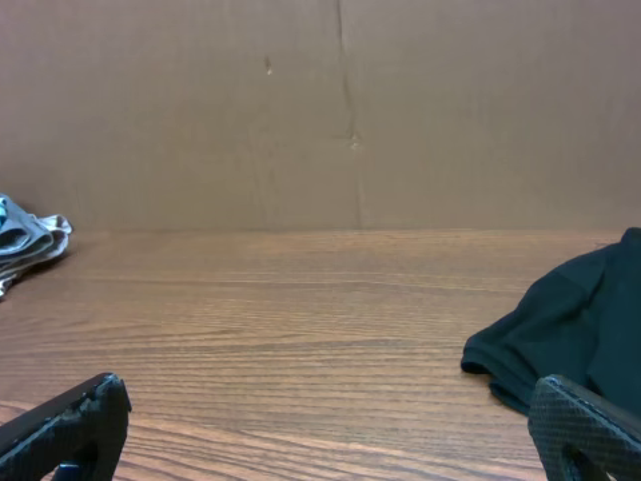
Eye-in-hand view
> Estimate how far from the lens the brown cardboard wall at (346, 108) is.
57.0cm
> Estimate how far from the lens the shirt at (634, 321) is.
37.6cm
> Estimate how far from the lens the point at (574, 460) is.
8.1cm
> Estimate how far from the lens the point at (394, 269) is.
53.0cm
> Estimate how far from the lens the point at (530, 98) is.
51.2cm
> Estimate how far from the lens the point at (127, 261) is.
63.9cm
